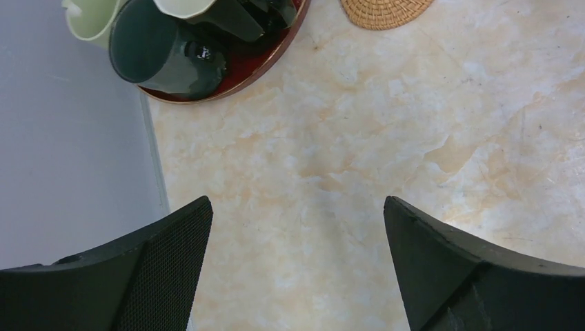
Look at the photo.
(1) Which one's nearer, point 439,246 or point 345,89?
Solution: Point 439,246
(2) Range to point 528,148? Use meters.
Solution: About 0.239 meters
(3) Give me the range from the camera to point 74,163. Use meters.
Solution: About 0.345 meters
(4) Distance of point 205,270 from the lens? Use meters.
Solution: About 0.354 meters
